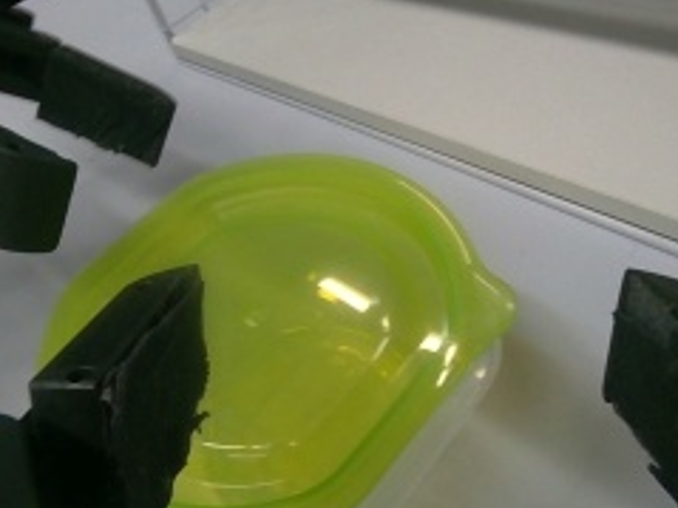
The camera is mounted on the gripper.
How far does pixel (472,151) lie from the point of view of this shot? 23.6 centimeters
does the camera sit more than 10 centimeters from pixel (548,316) Yes
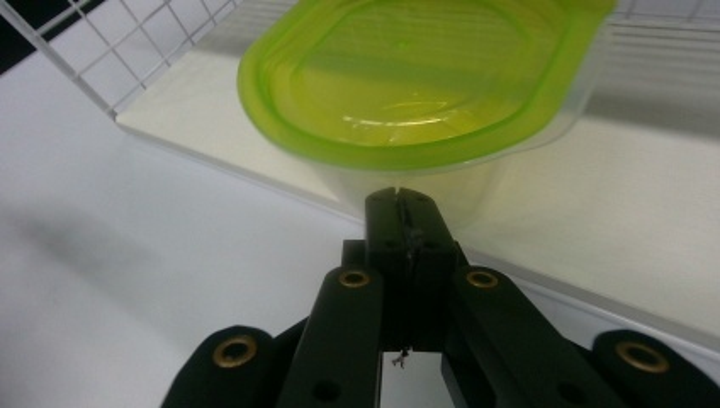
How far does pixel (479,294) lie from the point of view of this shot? 6.9 centimeters
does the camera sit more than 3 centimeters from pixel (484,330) Yes
